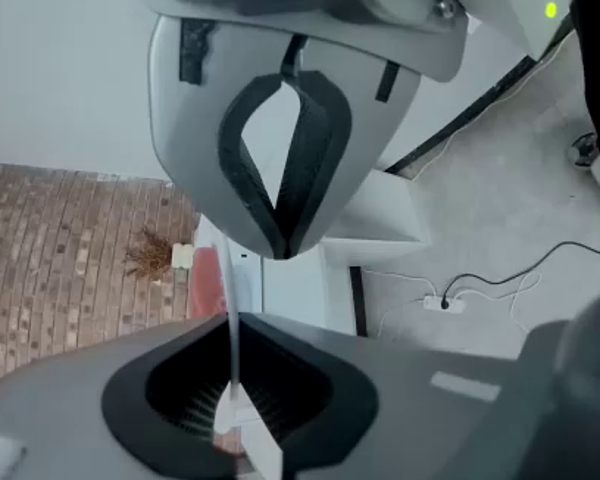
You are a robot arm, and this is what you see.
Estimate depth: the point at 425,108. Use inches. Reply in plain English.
The camera is separated from the point at 425,108 by 28.8 in.
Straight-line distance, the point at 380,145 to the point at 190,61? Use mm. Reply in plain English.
From the point at 380,145 to the point at 190,61 it is 84 mm.
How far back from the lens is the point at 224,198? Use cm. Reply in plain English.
The point at 224,198 is at a depth of 9.0 cm.
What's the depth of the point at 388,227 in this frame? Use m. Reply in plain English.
In camera coordinates, the point at 388,227 has a depth of 0.904 m.
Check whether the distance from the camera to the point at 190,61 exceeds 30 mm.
yes
